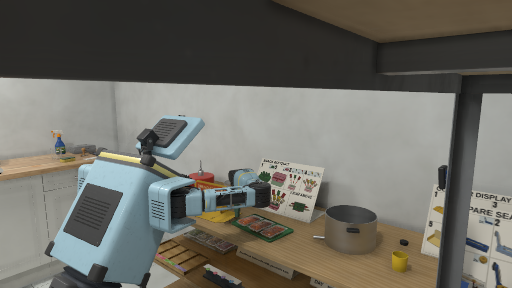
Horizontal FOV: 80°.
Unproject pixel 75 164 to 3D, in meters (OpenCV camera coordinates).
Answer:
(-1.439, 0.163, 2.455)

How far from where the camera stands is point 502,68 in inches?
6.99

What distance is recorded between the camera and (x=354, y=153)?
1.656 meters

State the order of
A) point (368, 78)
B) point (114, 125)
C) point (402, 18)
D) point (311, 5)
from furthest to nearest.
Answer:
point (114, 125), point (368, 78), point (402, 18), point (311, 5)

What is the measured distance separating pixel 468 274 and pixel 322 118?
986mm

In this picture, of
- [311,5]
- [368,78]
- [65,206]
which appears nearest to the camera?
[311,5]

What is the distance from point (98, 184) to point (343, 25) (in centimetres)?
126.8

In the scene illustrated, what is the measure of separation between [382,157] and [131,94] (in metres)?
2.463

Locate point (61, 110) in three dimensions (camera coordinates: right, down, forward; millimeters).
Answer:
(-1832, -315, 2899)

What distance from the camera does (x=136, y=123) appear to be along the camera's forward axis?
10.042 ft

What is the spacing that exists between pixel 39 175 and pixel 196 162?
45.60 inches

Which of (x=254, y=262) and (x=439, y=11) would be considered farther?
(x=254, y=262)

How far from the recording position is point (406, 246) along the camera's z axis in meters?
1.342

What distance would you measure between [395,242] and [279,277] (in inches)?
26.72

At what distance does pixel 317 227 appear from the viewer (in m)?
1.535

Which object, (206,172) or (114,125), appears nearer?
(206,172)

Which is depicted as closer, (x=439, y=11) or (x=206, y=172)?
(x=439, y=11)

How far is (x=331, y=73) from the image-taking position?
16.8 cm

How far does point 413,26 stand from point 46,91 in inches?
130.60

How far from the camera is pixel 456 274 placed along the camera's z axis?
61.1 centimetres

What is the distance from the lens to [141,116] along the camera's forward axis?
2.985 m

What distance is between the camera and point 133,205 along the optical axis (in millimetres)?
1112

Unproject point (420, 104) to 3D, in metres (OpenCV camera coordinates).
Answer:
(0.761, -0.183, 1.424)
